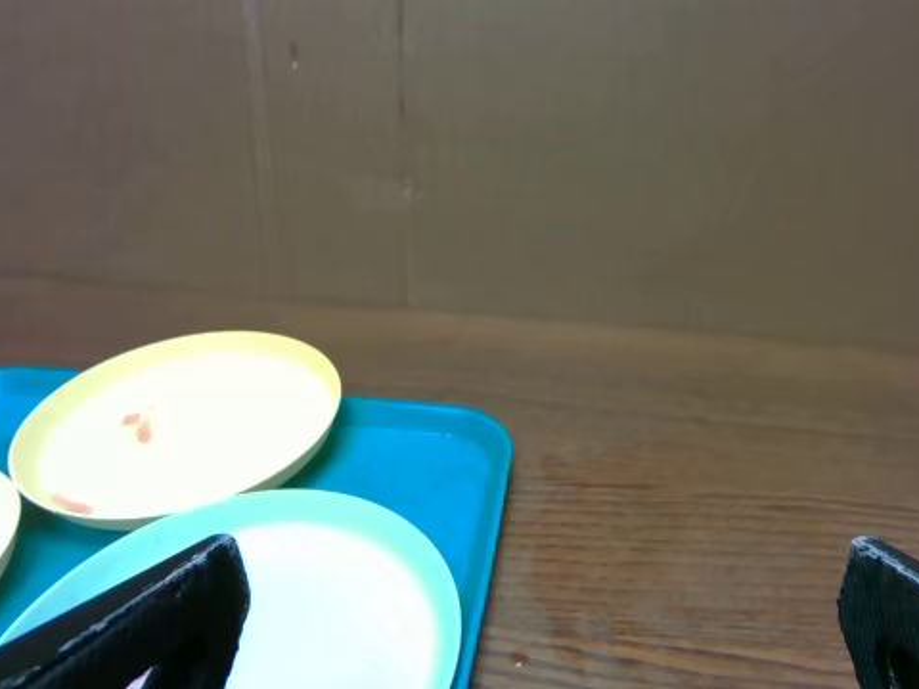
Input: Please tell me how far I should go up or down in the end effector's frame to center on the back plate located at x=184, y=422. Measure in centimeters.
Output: down by 15.0
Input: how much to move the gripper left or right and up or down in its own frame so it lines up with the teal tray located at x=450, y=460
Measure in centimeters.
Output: left by 6.1, down by 17.0
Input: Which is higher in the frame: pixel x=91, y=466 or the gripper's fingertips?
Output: pixel x=91, y=466
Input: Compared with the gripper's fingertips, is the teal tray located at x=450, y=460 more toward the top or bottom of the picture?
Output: top
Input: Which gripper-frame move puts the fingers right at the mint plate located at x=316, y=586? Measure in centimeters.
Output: left by 11.2, down by 16.8, forward by 15.7
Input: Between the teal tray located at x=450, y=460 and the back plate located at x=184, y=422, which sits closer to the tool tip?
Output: teal tray
